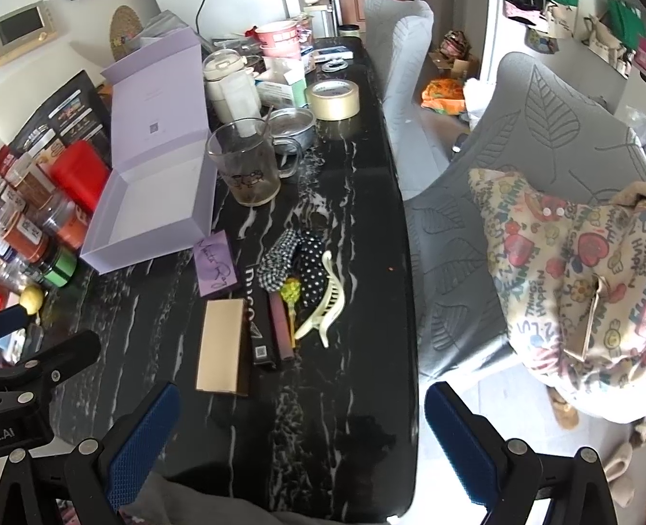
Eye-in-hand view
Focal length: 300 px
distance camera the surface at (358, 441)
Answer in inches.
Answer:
approximately 9.9 inches
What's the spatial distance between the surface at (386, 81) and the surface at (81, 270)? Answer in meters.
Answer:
approximately 0.729 meters
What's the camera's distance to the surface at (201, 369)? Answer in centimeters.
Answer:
approximately 26.6 centimeters
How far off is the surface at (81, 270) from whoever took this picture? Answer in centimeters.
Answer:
approximately 41.6 centimeters
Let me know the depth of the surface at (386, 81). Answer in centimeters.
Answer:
approximately 55.8 centimeters
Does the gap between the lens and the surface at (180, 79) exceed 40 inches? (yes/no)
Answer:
no
